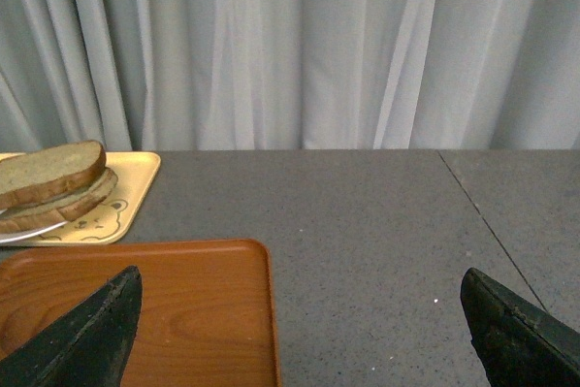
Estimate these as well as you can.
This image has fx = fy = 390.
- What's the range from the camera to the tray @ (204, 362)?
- 34.2 centimeters
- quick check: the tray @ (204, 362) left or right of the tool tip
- left
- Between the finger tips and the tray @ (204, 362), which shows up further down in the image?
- the tray @ (204, 362)
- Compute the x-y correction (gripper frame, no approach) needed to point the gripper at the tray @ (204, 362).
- 6.7 centimeters to the left, 23.3 centimeters down
